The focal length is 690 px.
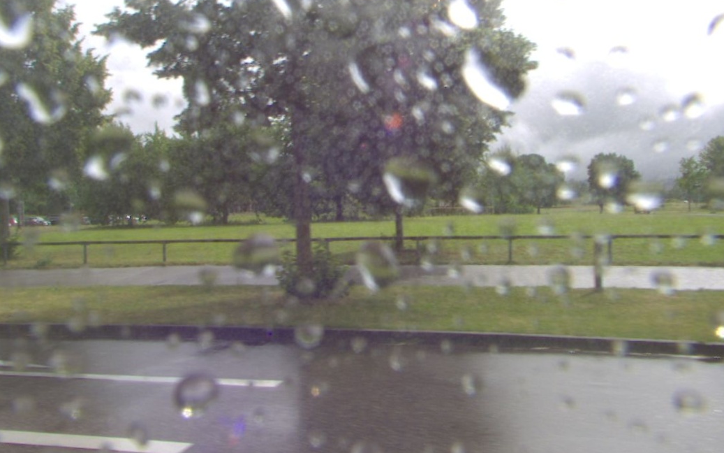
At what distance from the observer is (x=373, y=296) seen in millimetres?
11896

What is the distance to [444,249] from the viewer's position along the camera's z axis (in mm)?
19996

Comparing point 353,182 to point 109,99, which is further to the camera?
point 109,99

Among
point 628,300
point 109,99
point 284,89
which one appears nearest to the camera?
point 628,300

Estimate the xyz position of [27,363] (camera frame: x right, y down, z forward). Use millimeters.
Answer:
(-3616, 1412, 7138)

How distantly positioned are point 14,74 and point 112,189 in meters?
36.0

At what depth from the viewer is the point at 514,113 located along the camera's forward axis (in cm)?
1825

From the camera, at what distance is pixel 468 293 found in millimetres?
12128

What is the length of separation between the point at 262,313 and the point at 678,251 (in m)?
12.5

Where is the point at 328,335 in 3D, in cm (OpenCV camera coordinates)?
(-44, 133, 870)

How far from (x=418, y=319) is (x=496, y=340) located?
54.9 inches

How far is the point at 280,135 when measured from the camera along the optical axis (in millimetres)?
46863

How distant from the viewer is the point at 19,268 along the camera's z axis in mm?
17669

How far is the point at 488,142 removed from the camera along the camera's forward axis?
19.3 meters

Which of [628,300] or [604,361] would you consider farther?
[628,300]

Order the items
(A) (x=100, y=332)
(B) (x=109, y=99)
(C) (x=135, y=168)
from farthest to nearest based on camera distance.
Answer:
(C) (x=135, y=168)
(B) (x=109, y=99)
(A) (x=100, y=332)

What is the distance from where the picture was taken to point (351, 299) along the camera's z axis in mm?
11103

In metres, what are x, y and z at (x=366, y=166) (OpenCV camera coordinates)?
(0.09, -1.53, 18.31)

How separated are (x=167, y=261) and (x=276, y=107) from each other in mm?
7360

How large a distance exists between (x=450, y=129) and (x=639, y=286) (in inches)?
175

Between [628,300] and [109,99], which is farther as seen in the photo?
[109,99]

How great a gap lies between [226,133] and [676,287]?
40.9 meters

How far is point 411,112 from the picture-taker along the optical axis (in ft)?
39.6
